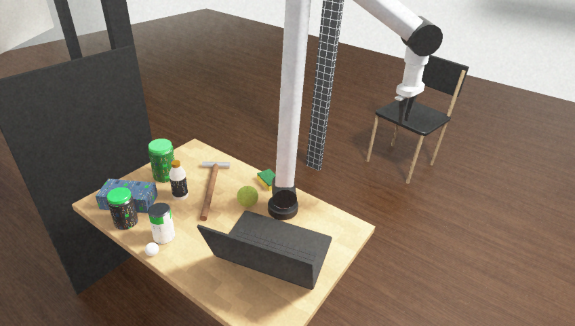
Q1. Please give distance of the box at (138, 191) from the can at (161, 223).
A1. roughly 0.2 m

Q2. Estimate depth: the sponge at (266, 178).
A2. roughly 1.4 m

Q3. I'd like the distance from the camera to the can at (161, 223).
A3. roughly 1.1 m

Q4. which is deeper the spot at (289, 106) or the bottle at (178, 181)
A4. the bottle at (178, 181)

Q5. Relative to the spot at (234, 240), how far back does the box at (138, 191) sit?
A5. roughly 0.3 m

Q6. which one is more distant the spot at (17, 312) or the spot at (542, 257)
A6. the spot at (542, 257)

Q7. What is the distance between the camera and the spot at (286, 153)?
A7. roughly 1.1 m

